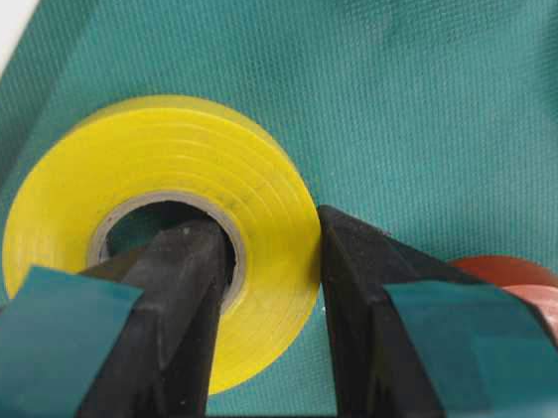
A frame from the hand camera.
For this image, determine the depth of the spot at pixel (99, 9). 141 mm
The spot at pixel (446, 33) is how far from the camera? 154 mm
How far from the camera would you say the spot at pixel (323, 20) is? 149 mm
